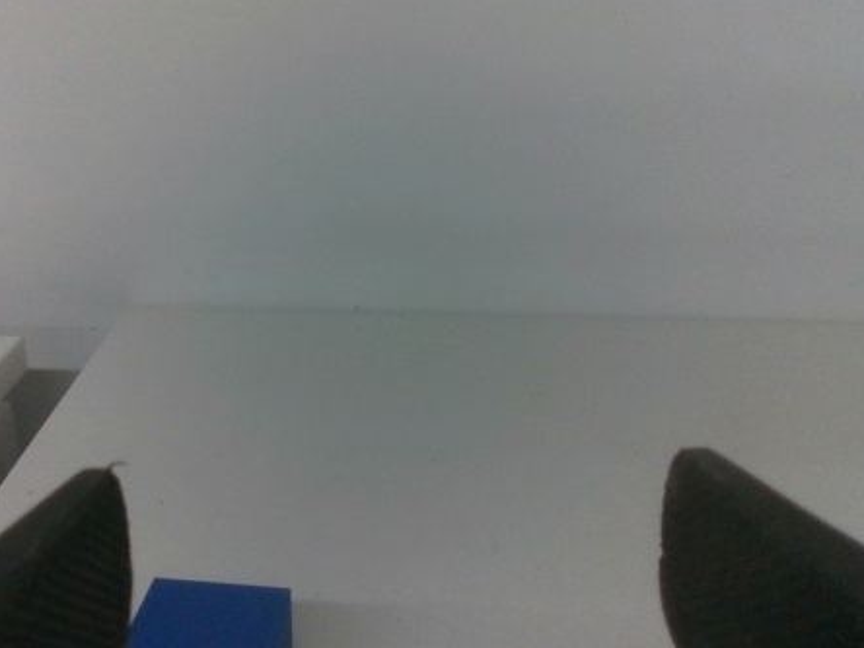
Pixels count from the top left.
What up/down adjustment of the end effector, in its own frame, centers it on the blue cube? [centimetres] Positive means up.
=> -14.0
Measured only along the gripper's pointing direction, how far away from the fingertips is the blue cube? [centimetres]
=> 14.0
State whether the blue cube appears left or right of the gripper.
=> left
